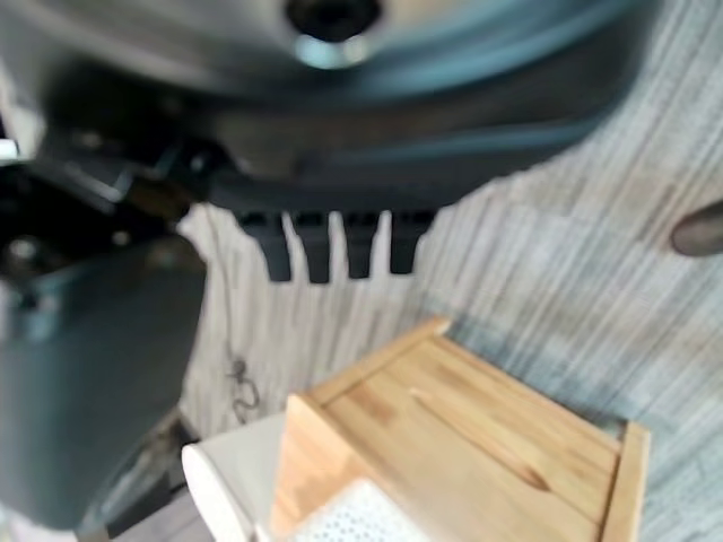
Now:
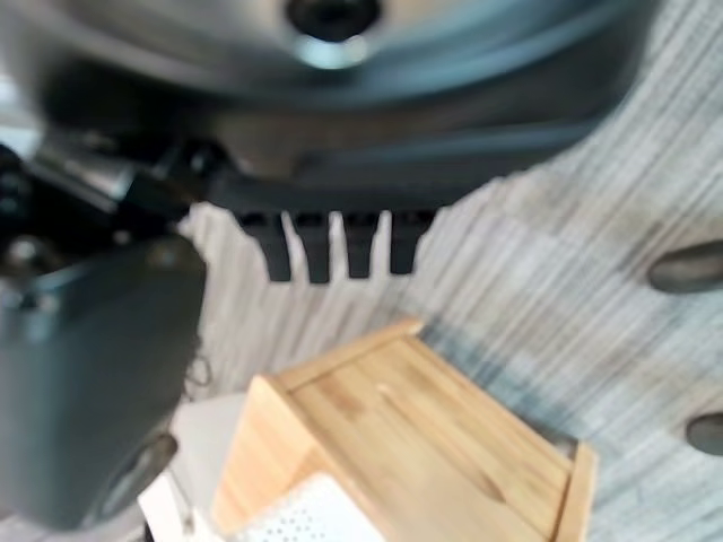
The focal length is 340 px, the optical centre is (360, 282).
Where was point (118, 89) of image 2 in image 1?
on the gripper
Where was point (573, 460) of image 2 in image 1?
[622, 440]
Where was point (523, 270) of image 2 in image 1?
[540, 254]
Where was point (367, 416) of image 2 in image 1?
[401, 420]
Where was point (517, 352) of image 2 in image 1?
[549, 338]
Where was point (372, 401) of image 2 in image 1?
[404, 405]
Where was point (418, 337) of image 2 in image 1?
[446, 335]
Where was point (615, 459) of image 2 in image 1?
[668, 434]
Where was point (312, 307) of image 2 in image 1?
[341, 319]
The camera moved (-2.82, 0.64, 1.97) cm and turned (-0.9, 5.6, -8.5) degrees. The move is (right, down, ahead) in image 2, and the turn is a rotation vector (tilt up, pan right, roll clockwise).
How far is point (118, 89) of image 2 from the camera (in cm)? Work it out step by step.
Same point in image 1: it moves with the camera, so can't triangulate
Depth ~ 4.7 cm
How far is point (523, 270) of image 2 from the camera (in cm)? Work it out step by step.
Same point in image 1: (540, 254)
Lens distortion: small
Without the rotation = (540, 254) rotated by (0.9, -5.6, 8.5) degrees = (502, 273)
Shift in x = 502 - 523 = -21 px
Pixels from centre = 502 - 360 = 142 px
Depth = (focal length * move right - pixels from centre * move ahead) / shift = (340 * (-2.82) - 142 * 1.97) / (-21) = (-958.8 - 279.74) / (-21) = -1238.54 / (-21) = 59.0 cm
